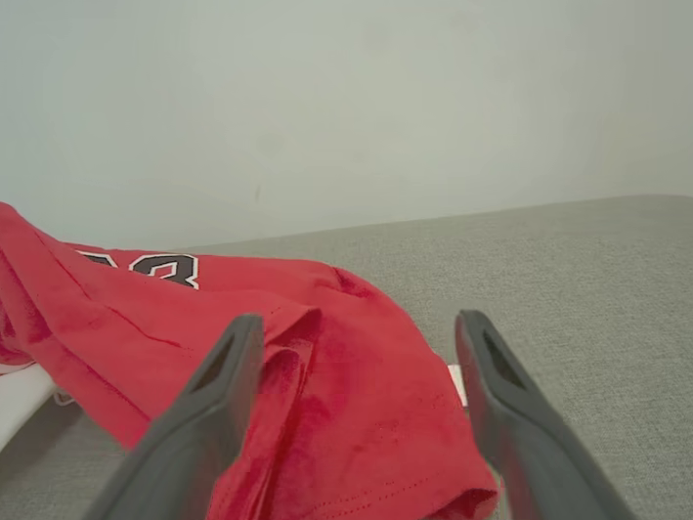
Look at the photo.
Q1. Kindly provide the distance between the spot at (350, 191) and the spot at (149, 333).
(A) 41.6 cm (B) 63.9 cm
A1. A

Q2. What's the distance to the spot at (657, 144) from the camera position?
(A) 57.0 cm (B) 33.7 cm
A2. A

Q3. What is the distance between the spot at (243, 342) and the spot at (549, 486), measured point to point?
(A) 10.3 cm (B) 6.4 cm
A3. B

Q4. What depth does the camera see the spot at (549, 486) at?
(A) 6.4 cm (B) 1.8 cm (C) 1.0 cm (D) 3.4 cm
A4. A

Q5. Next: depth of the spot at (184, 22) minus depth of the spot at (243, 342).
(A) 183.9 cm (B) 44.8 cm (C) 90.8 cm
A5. B

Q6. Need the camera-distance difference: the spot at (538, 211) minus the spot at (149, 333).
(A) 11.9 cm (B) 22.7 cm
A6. B

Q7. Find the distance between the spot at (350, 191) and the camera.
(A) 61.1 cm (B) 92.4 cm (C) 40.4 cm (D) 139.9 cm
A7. A

